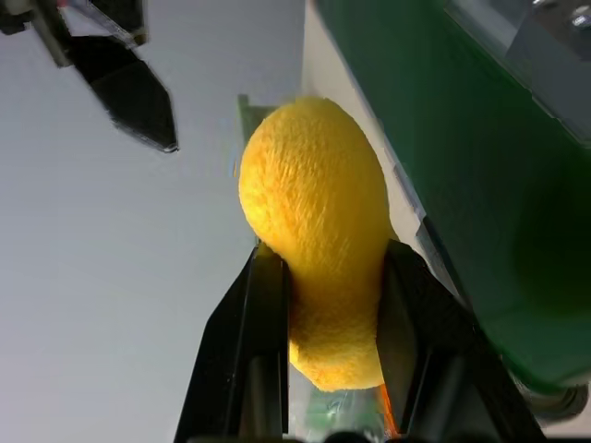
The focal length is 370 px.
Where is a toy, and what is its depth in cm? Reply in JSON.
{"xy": [319, 239], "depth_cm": 7.5}
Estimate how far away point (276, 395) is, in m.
0.067
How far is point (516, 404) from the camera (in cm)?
6.3
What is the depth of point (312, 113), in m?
0.080
